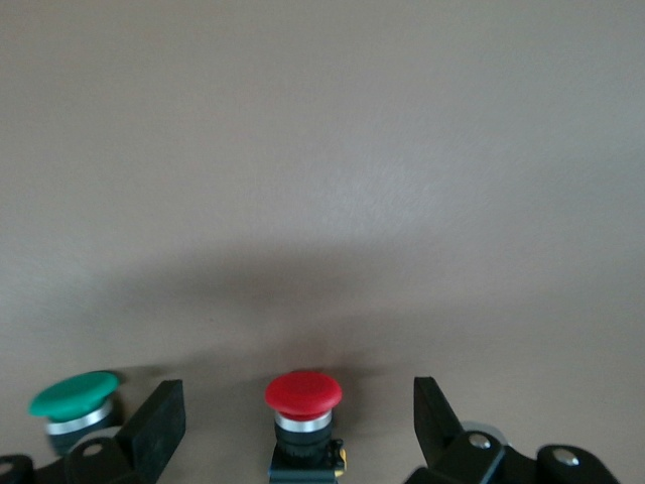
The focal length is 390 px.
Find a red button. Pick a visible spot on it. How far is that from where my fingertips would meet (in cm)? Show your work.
Where the fingertips would meet: at (299, 385), depth ≈ 16.4 cm
Red button: at (303, 395), depth ≈ 19.4 cm
Ahead = object depth - fingertip depth = 19.4 - 16.4 = 3.0 cm
Right of the fingertips ≈ 0.0 cm
Down from the fingertips ≈ 1.6 cm
Total distance = √(ahead² + right² + down²) = √(3.0² + 0.0² + 1.6²) = 3.4 cm
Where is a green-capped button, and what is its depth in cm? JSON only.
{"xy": [68, 400], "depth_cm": 19.2}
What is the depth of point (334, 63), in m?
0.21
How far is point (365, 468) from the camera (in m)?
0.22
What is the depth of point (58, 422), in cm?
19.1
